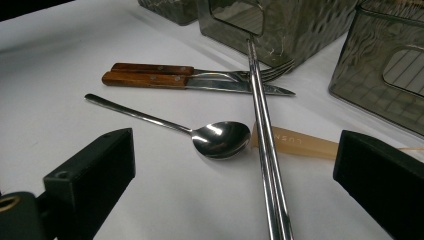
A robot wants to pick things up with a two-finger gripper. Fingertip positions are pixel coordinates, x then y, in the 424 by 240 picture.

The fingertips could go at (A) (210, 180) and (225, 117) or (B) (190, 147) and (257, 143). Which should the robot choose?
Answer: A

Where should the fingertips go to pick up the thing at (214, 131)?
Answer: [[217, 185], [226, 115]]

